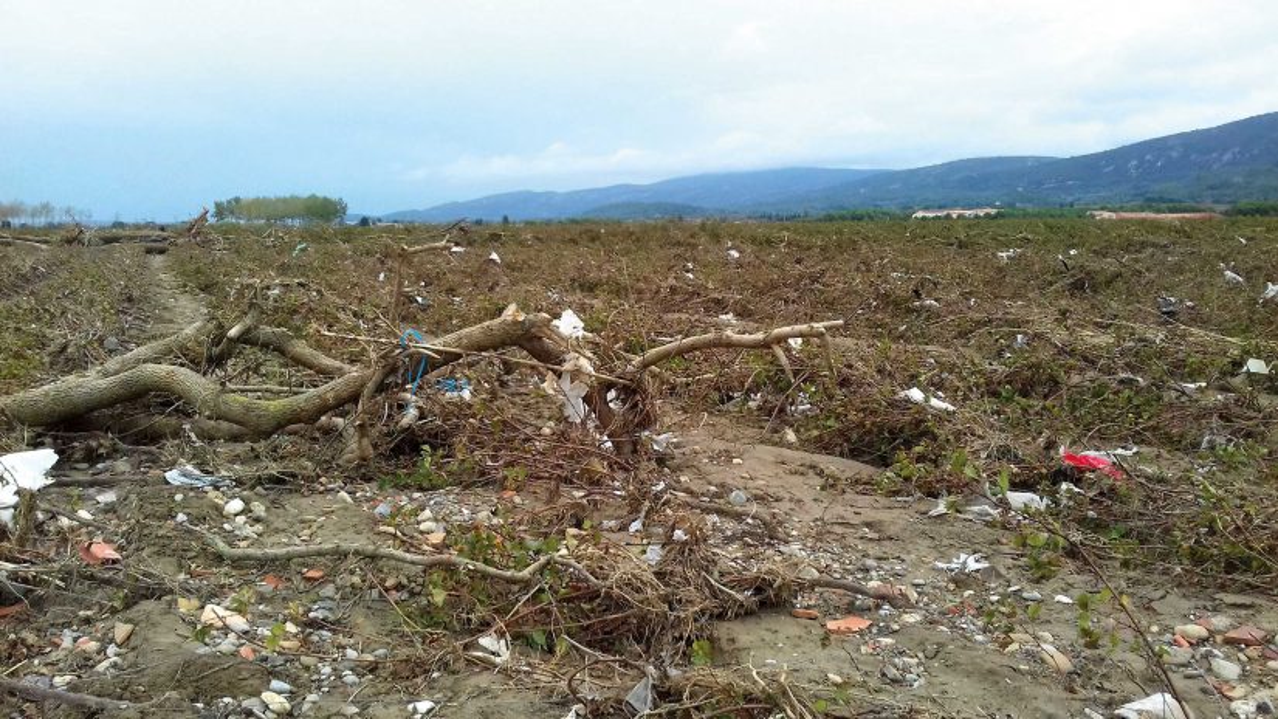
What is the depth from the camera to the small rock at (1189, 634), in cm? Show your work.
Edge pixels: (1174, 633), (1210, 633)
True size across the view ~ 10.3 cm
Apparent size = 1210 - 1174 = 36 px
Focal length ~ 850 px
Depth = focal length * true size / apparent size = 850 * 10.3 / 36 = 243.2 cm
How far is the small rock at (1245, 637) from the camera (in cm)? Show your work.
Edge pixels: (1224, 633), (1269, 638)
True size across the view ~ 12.6 cm
Apparent size = sqrt((1269 - 1224)**2 + (638 - 633)**2) = 45 px
Depth = focal length * true size / apparent size = 850 * 12.6 / 45 = 238.0 cm
